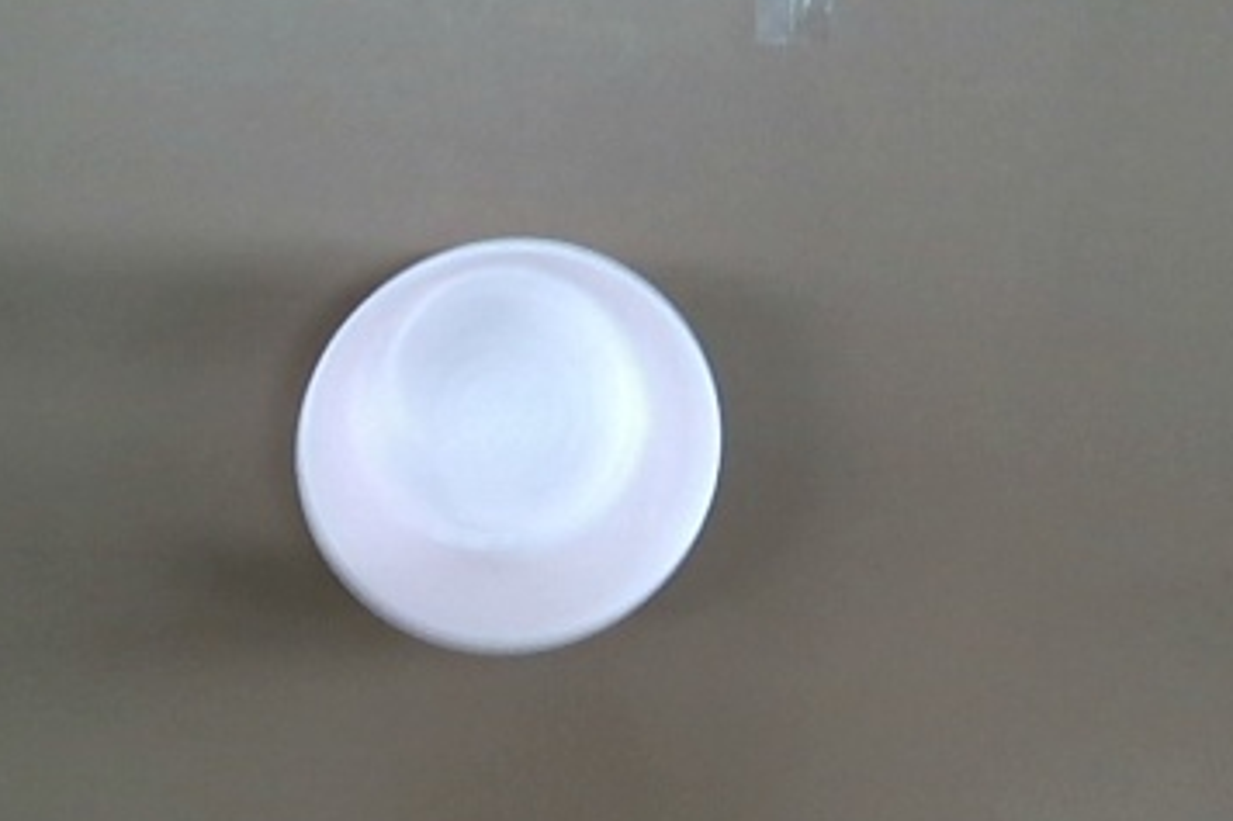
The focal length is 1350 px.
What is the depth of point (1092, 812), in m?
0.476
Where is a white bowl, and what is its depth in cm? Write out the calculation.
Pixel: (510, 420)
Edges: (299, 446), (718, 446)
Apparent size = 718 - 299 = 419 px
Actual size ≈ 12.3 cm
Distance from the camera = focal length × actual size / apparent size = 1350 × 12.3 / 419 = 39.6 cm
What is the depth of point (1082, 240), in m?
0.423
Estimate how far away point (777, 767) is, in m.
0.455
